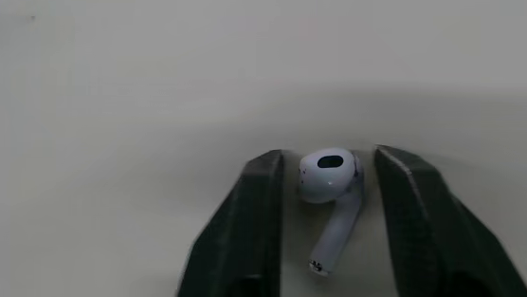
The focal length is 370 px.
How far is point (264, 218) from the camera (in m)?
0.069
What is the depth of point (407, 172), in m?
0.077
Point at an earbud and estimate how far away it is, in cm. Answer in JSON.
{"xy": [331, 172], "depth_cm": 9.4}
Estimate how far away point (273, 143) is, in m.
0.104
